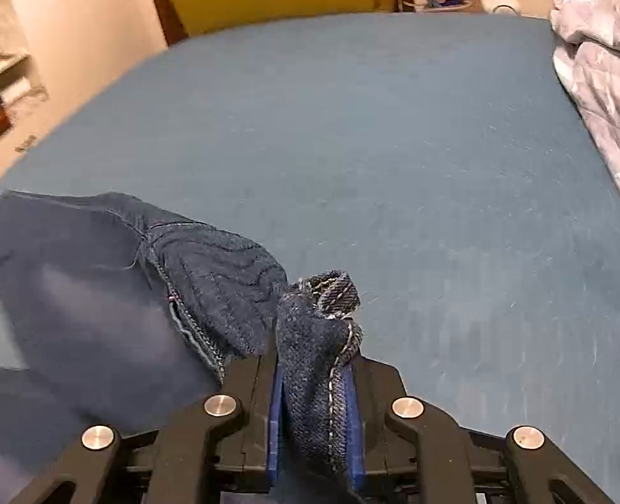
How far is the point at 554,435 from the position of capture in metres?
0.231

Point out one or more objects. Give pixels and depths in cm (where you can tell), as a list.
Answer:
- pants [102, 296]
- blue bed [403, 142]: 54.1 cm

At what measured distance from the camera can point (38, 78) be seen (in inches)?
61.17

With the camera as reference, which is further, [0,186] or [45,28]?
[45,28]

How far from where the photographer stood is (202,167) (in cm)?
58.1

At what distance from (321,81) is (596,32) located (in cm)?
54.9

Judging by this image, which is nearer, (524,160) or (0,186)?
(524,160)

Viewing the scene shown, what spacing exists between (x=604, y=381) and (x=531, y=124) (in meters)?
0.433

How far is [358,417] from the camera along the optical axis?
3.13 inches

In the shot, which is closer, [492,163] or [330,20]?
[492,163]

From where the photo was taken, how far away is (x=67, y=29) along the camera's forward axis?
1.617m

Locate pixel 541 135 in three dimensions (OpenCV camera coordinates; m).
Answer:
(0.350, -0.171, 0.507)

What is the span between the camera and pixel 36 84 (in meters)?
1.555

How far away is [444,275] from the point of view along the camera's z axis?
0.361 meters

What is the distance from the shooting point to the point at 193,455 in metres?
0.064

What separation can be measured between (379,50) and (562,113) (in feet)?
1.597

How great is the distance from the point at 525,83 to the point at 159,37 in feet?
7.972

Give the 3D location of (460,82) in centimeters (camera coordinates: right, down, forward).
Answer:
(29.2, -32.3, 67.6)
